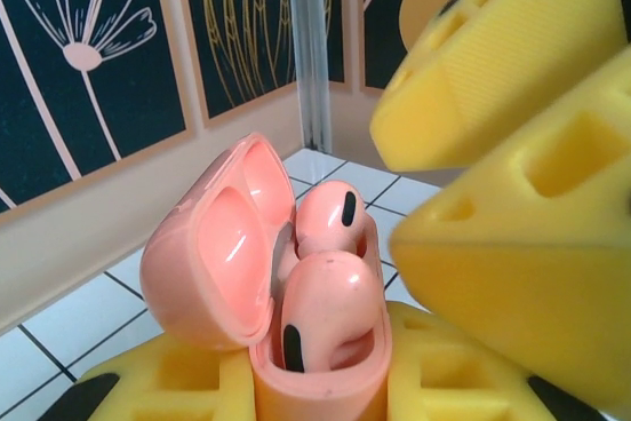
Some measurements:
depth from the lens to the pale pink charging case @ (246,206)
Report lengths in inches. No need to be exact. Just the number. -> 3
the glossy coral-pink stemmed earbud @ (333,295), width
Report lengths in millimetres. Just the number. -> 15
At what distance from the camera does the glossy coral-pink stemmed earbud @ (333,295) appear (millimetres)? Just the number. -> 64
